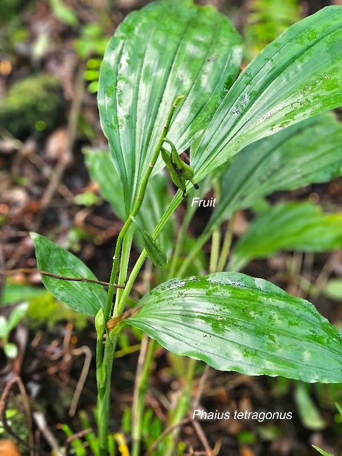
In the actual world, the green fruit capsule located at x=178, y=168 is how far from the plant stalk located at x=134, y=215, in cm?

~4.5 centimeters.

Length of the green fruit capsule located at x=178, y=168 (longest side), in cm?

~3.9 centimeters.

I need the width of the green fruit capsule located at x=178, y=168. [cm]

~1.2 centimeters.

